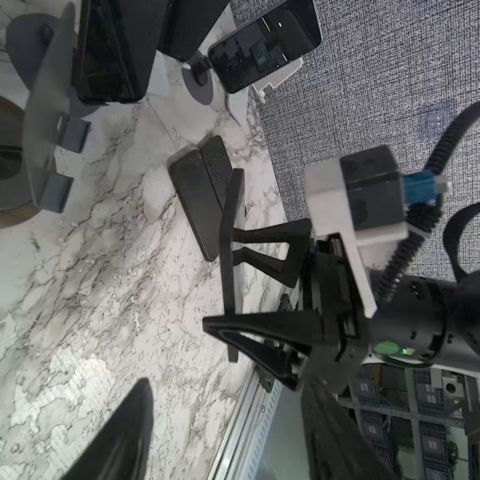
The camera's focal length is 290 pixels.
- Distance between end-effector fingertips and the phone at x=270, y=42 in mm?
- 410 mm.
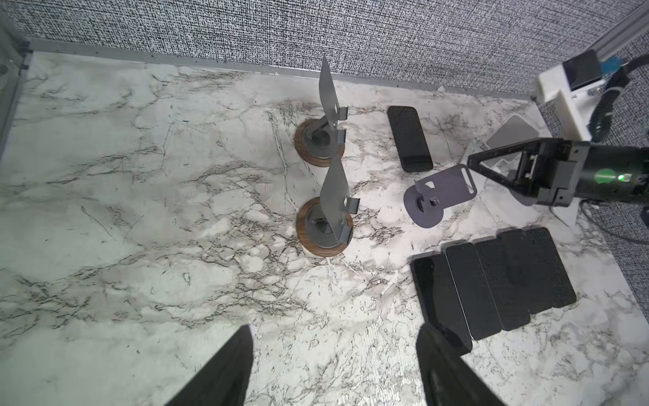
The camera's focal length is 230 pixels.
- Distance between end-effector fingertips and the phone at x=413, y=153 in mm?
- 437 mm.
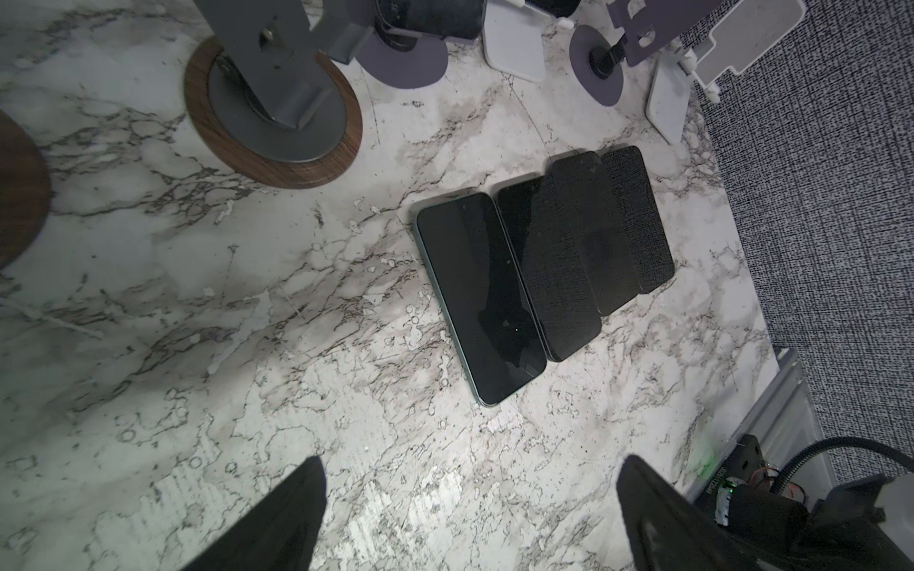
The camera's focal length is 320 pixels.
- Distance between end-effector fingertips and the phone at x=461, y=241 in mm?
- 170 mm.
